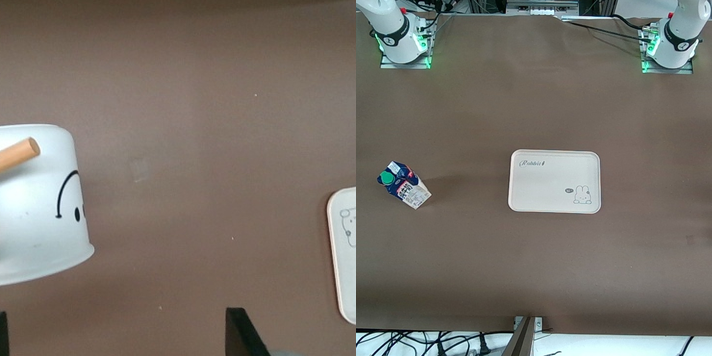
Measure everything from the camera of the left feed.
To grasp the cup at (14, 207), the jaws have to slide left.
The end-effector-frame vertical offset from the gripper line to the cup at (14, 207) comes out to 4.2 cm up.
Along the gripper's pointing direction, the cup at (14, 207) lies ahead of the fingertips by 4.2 cm.
